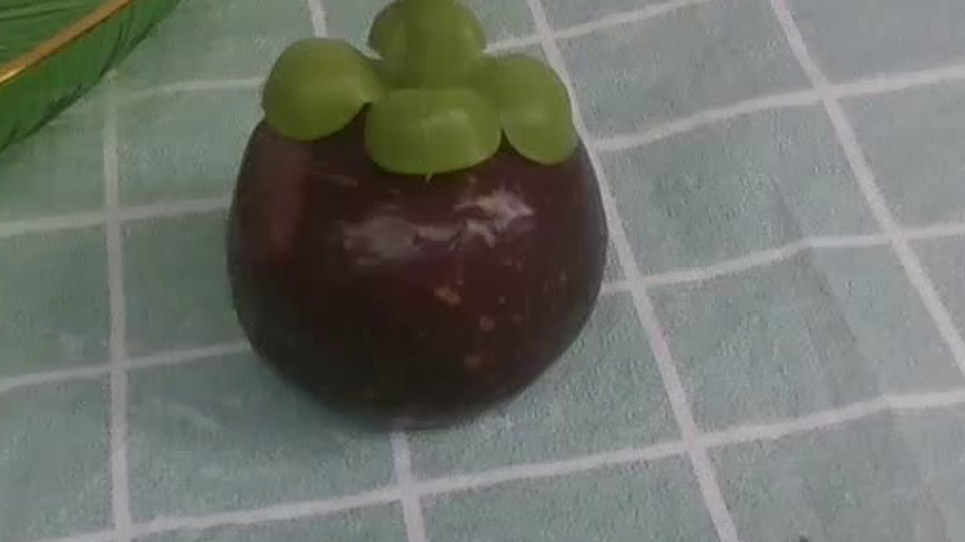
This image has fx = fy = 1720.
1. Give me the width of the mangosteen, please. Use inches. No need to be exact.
~2 inches
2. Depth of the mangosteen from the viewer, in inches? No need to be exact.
~10 inches
